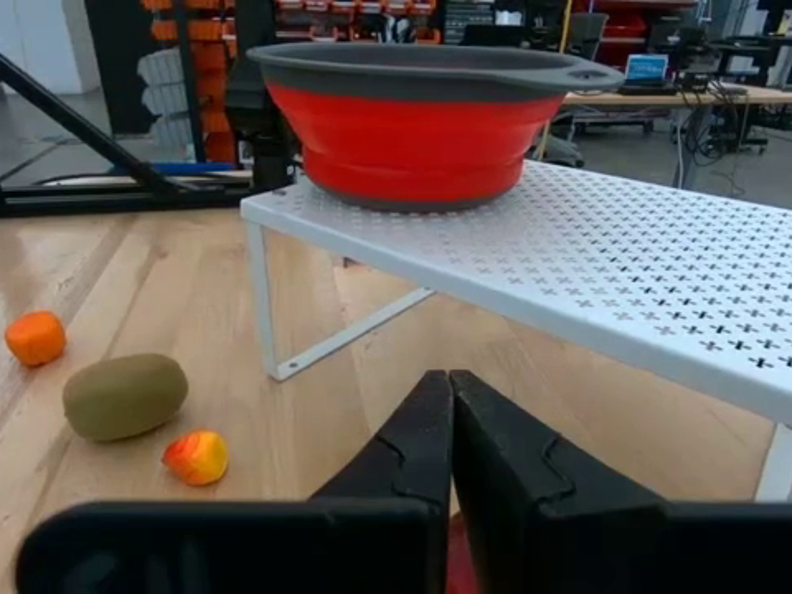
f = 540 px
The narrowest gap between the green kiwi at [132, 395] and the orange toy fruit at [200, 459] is 3.1 cm.
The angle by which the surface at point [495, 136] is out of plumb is 26 degrees.
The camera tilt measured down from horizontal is 29 degrees.
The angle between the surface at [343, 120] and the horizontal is 65 degrees.
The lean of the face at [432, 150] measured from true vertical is 25 degrees.
